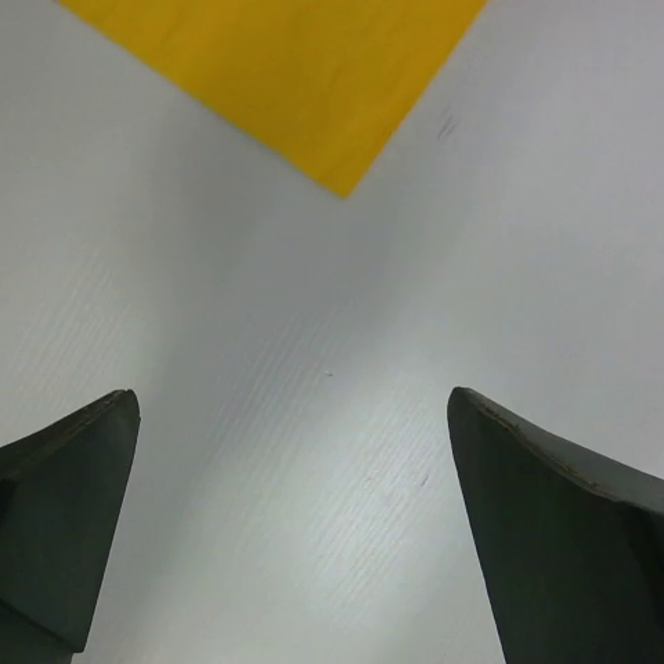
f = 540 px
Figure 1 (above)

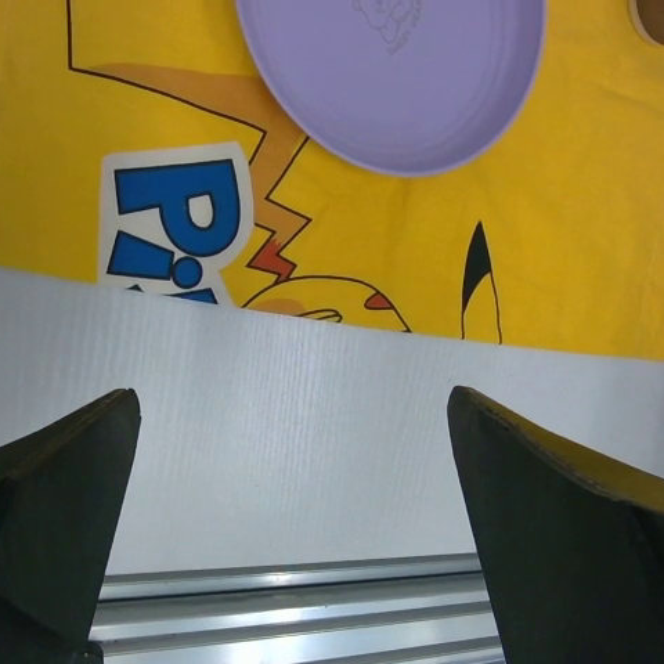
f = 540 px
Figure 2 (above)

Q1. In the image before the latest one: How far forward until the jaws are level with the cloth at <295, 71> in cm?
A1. About 20.0 centimetres.

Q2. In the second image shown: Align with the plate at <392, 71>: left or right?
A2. That's right.

